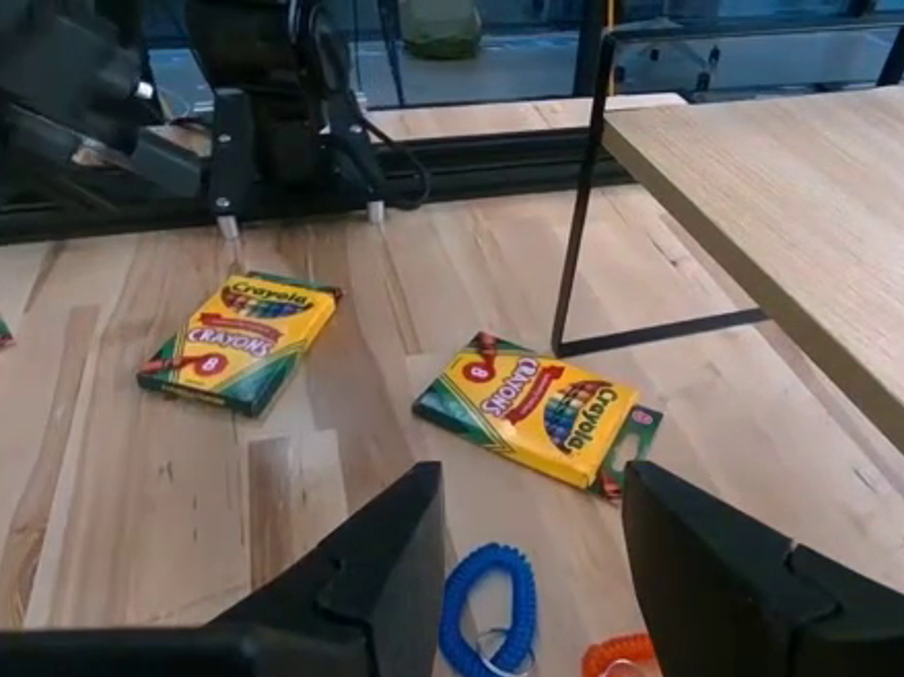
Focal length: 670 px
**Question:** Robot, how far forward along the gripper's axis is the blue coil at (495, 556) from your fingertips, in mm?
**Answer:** ~145 millimeters.

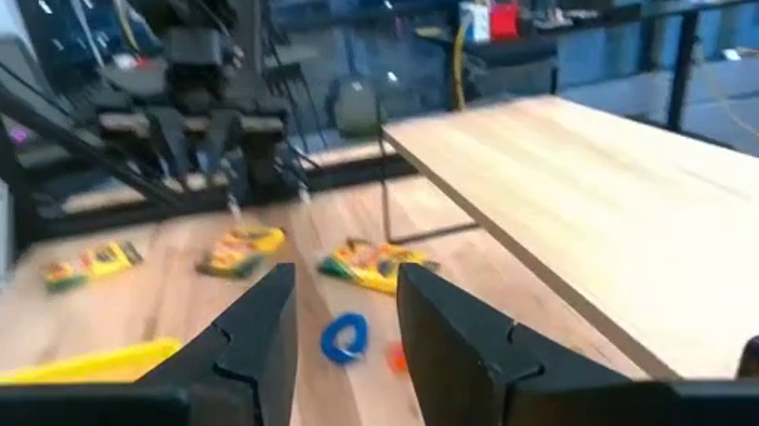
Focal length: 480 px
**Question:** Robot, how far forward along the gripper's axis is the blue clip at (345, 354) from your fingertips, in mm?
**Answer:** ~240 millimeters.

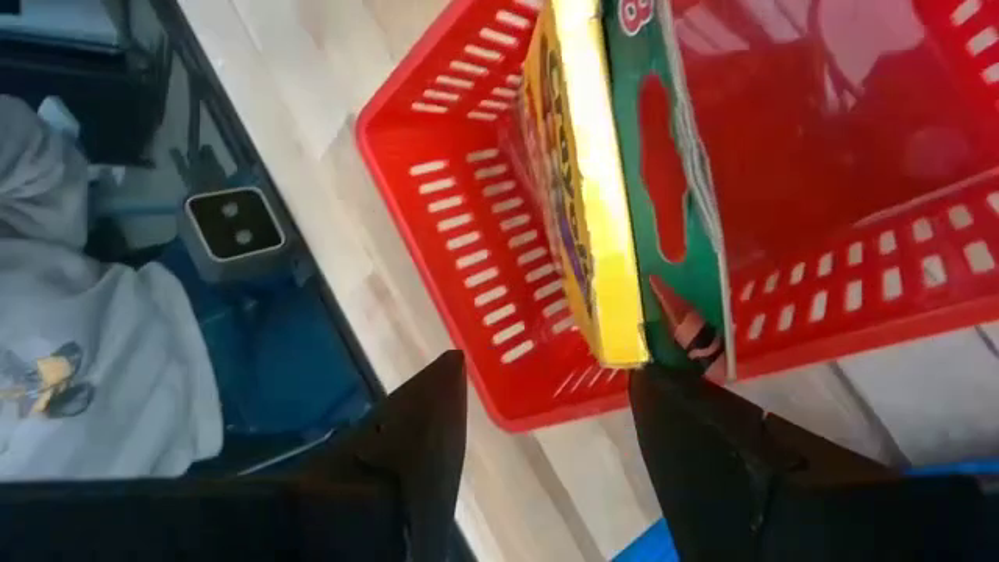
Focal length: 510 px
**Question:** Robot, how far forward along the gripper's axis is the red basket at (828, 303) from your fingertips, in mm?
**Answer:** ~13 millimeters.

